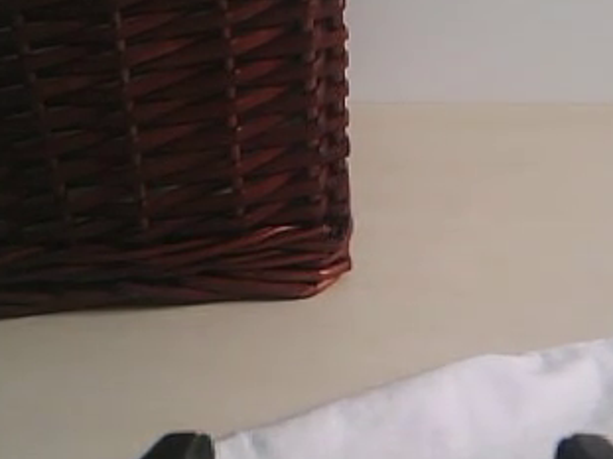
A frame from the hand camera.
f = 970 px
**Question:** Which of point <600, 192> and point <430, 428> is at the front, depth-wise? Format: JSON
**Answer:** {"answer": "point <430, 428>"}

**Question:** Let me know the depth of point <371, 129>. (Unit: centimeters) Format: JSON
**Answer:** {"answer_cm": 63.7}

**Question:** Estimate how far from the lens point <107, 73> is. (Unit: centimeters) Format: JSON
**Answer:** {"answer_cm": 41.9}

